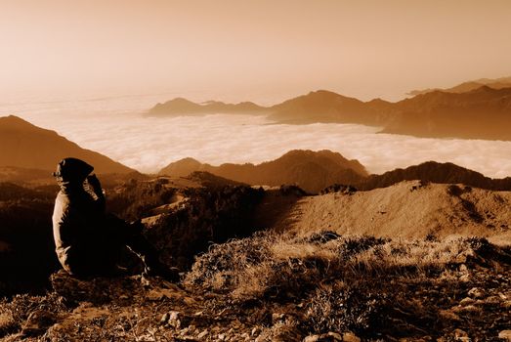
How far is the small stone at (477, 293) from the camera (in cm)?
468.0
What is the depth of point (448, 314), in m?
4.090
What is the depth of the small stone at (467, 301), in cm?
446.3
